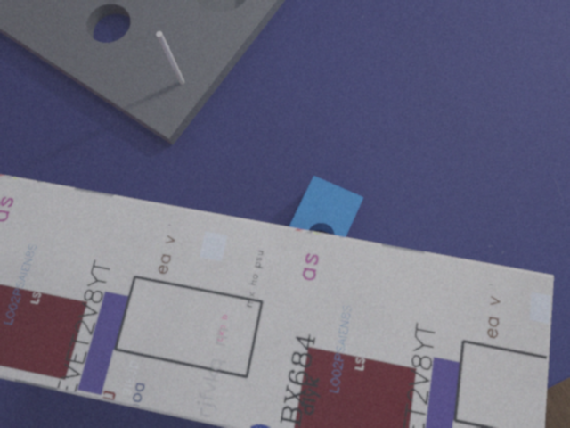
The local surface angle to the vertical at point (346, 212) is 90°.
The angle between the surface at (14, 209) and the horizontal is 0°.
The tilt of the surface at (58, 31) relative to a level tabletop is 0°.
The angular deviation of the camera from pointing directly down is 14°.
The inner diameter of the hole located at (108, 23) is 3.9 cm.
